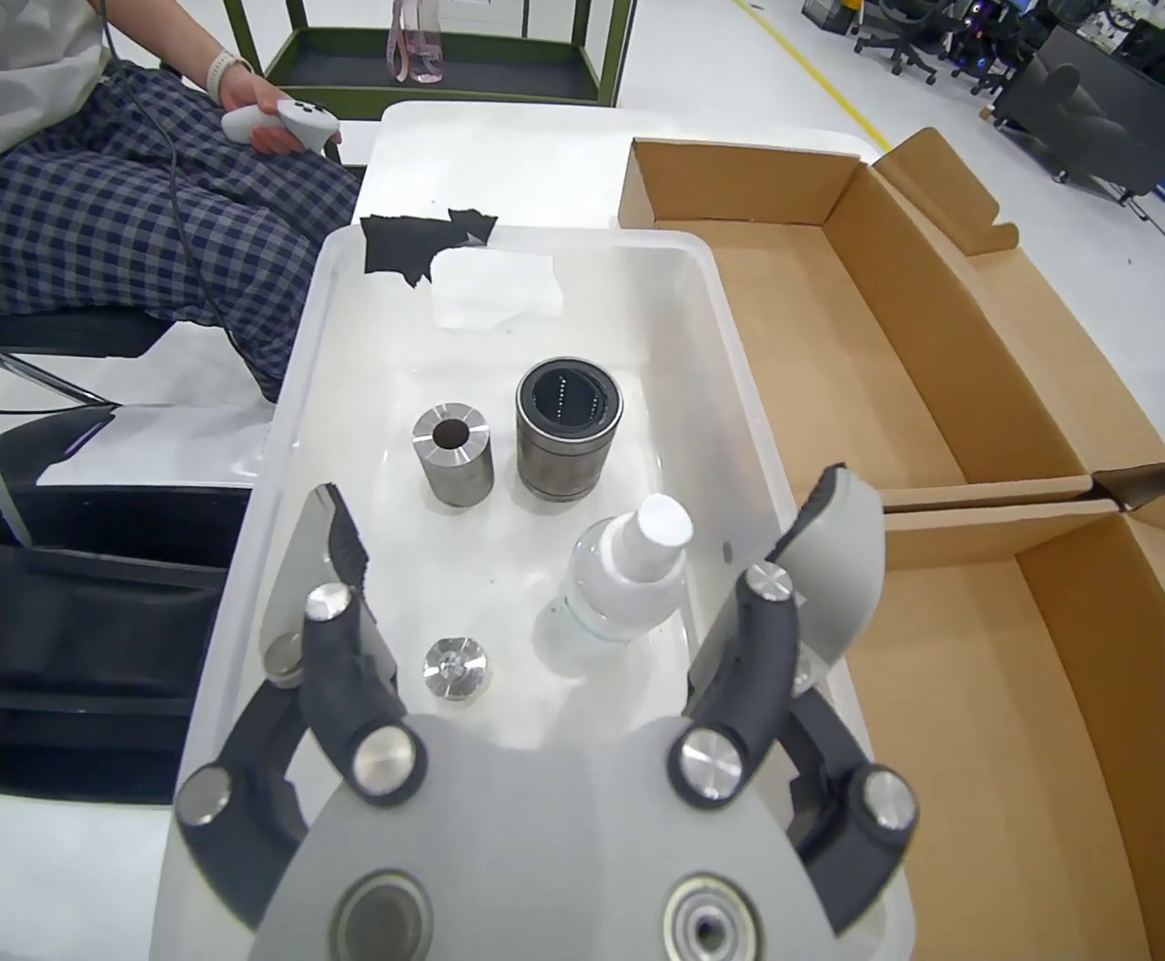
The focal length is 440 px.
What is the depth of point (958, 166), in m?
0.36
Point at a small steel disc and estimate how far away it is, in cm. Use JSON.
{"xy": [454, 666], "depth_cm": 17.4}
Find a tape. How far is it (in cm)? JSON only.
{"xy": [417, 247], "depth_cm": 22.2}
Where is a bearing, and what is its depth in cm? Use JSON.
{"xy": [567, 438], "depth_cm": 19.8}
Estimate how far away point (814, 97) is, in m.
2.19
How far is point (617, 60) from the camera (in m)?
0.74
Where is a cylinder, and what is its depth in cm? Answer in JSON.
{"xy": [450, 456], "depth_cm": 21.3}
